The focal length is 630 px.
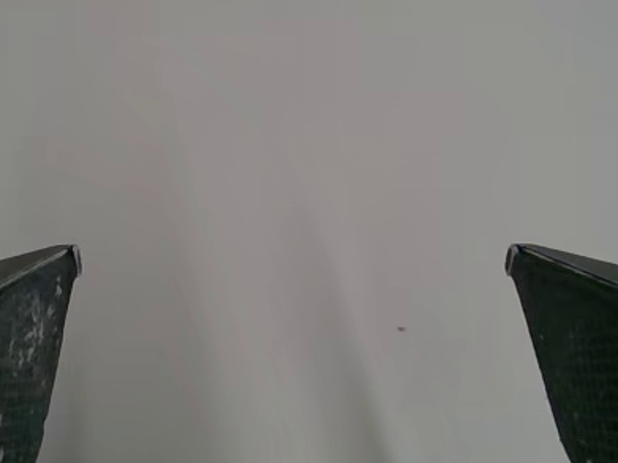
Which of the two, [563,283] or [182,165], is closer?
[563,283]

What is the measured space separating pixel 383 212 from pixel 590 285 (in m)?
0.11

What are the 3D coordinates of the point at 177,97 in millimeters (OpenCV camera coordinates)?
(-44, -45, 205)

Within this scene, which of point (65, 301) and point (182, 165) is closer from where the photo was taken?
point (65, 301)

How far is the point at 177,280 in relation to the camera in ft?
0.56

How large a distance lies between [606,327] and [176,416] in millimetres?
104

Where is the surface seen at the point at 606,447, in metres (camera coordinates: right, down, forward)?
(0.036, 0.026, 0.080)

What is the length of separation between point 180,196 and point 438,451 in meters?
0.10

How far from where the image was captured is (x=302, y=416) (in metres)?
0.15

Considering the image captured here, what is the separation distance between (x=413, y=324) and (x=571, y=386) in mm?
81

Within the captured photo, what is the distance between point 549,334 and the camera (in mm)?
94

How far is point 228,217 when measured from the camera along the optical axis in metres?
0.18

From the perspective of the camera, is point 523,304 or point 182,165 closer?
point 523,304

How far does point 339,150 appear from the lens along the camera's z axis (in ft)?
0.65

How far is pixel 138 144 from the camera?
19.2cm

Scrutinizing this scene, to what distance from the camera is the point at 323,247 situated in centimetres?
18.0

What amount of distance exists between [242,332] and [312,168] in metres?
0.06

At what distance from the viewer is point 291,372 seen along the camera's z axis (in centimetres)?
16.0

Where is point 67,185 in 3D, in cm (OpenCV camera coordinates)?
(-7.3, -1.4, 18.1)

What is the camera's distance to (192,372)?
0.514 feet
